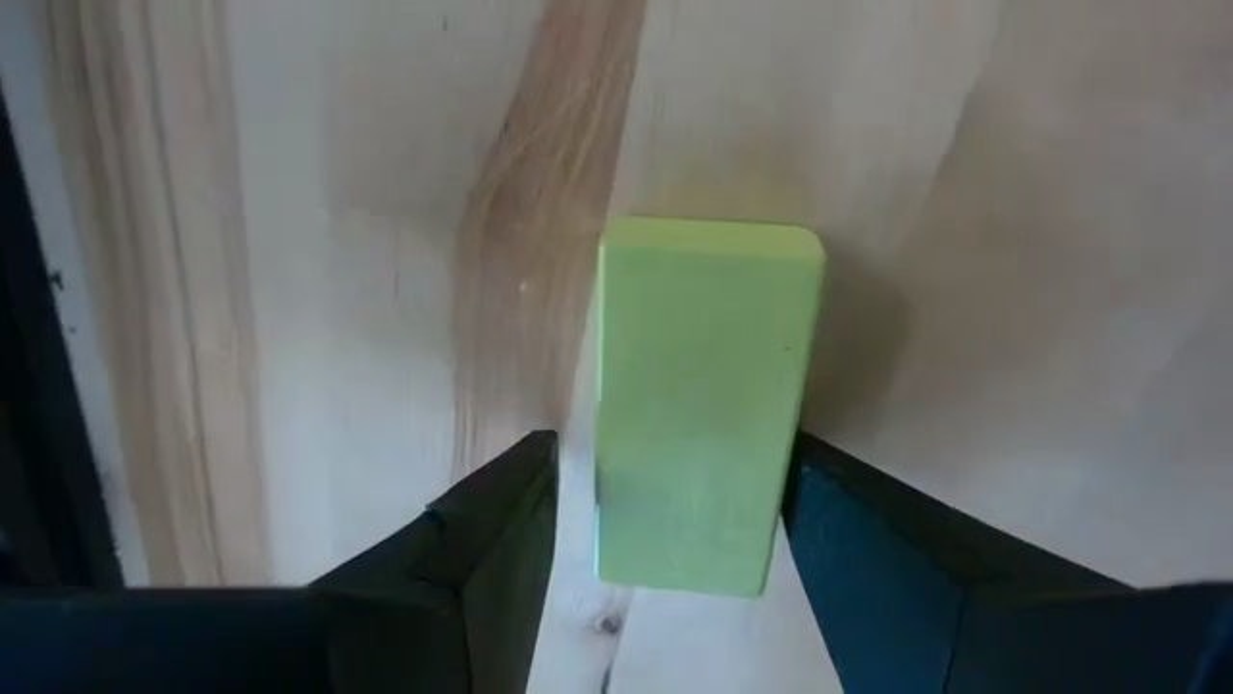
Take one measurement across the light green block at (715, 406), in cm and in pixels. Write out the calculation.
True span ≈ 2.8 cm
Endpoints: (600, 398), (796, 413)
Span in the image = √((796 - 600)² + (413 - 398)²) = 197 px
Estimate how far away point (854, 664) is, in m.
0.081
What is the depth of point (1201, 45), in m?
0.073
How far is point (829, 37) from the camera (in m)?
0.077
